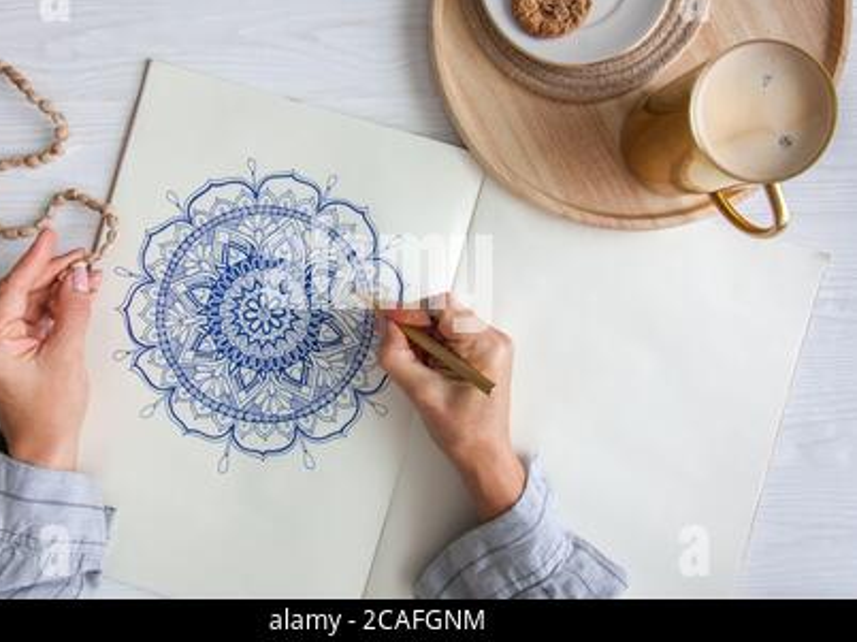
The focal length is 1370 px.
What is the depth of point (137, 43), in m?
0.80
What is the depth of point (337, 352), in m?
0.81
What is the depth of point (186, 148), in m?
0.80
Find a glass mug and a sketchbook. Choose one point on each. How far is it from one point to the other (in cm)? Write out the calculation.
Glass mug: at (734, 129), depth ~ 73.0 cm
Sketchbook: at (305, 382), depth ~ 80.2 cm
Offset in the image plane ~ 27.0 cm
Depth offset = 80.2 - 73.0 = 7.2 cm
Distance = sqrt(offset in the image plane**2 + depth offset**2) = sqrt(27.0**2 + 7.2**2) = 27.9 cm
